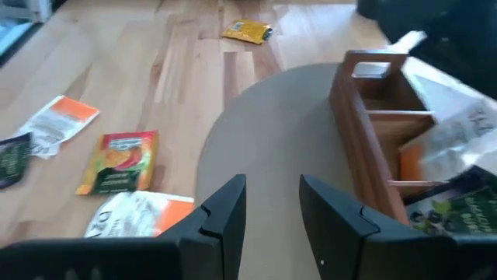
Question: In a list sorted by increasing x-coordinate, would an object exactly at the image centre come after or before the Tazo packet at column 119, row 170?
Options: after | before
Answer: after

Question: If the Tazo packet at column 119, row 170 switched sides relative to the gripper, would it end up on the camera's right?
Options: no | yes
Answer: yes

